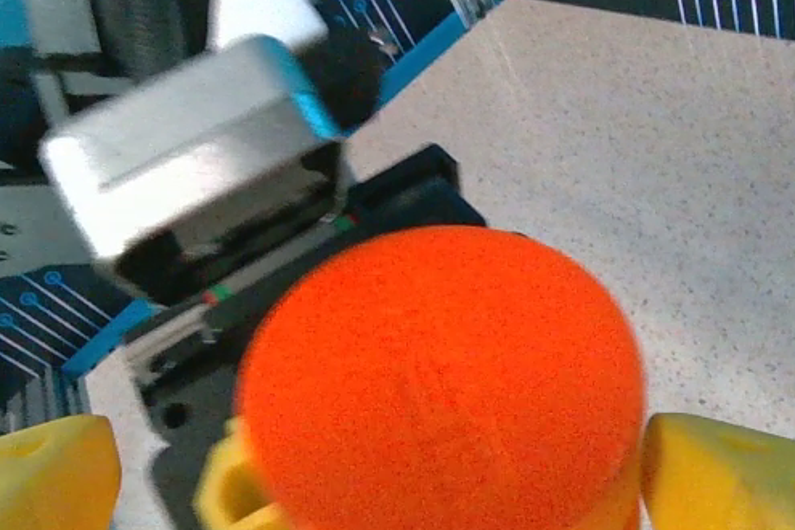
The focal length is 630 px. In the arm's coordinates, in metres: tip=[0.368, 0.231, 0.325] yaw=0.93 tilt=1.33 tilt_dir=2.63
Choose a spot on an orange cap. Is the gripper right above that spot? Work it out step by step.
Orange cap: pixel (442, 387)
Going straight down, the gripper lands at: (377, 447)
Gap right in the picture ≈ 0.018 m
Gap up in the picture ≈ -0.004 m
Picture right, in the arm's axes = (cos(yaw), sin(yaw)) = (cos(0.93), sin(0.93)) = (0.598, 0.802)
Picture up, in the arm's axes = (-sin(yaw), cos(yaw)) = (-0.802, 0.598)
Move = gap right · picture right + gap up · picture up = 0.018 · (0.598, 0.802) + (-0.004) · (-0.802, 0.598) = (0.014, 0.012) m
Goal = tip + move = (0.368, 0.231) + (0.014, 0.012) = (0.382, 0.243) m
Length of the move = √(0.014² + 0.012²) = 0.018 m
Lined up (within 0.02 m)? 0.018 < 0.02, so yes
